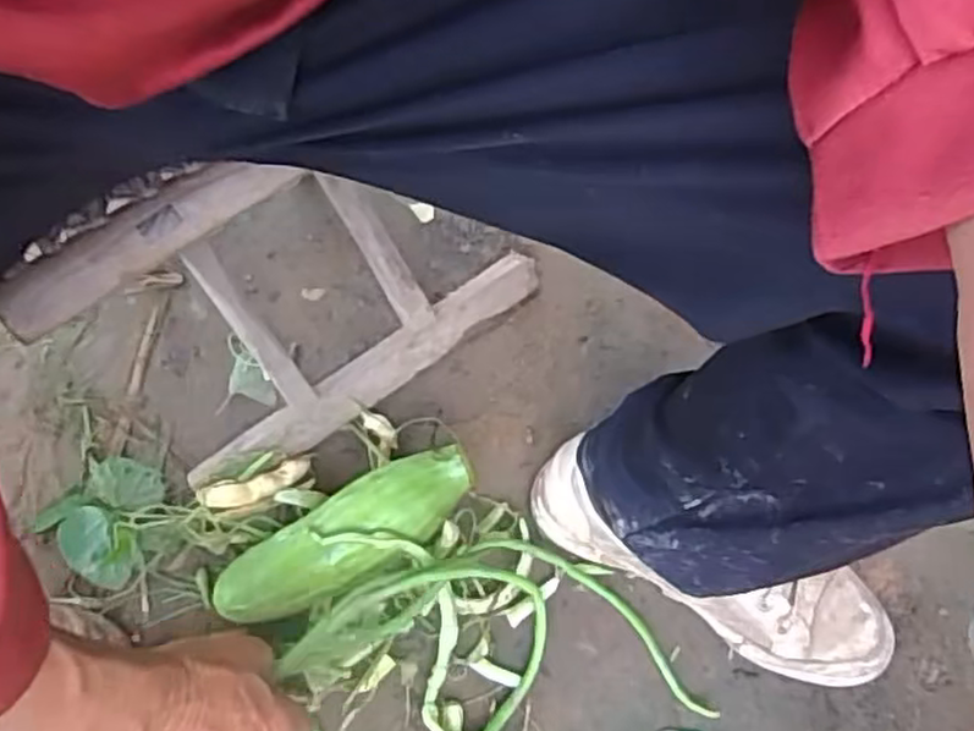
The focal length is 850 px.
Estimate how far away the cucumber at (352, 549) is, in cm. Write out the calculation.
Edge pixels: (223, 619), (466, 461)
Physical size: about 18.5 cm
Size in the image = sqrt((466 - 223)^2 + (619 - 461)^2) = 290 px
Depth = focal length * physical size / size in the image = 850 * 18.5 / 290 = 54.2 cm
